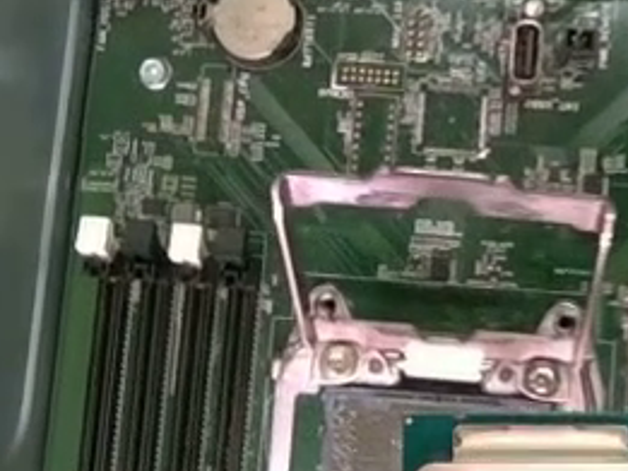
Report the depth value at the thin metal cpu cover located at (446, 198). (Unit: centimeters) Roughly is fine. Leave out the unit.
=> 22
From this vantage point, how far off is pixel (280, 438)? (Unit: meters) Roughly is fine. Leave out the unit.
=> 0.23
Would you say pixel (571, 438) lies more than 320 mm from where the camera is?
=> No
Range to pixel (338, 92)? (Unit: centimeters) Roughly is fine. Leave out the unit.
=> 23
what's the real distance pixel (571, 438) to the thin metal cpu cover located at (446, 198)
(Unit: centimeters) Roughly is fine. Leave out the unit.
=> 8
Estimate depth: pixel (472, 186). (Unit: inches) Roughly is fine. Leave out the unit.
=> 9
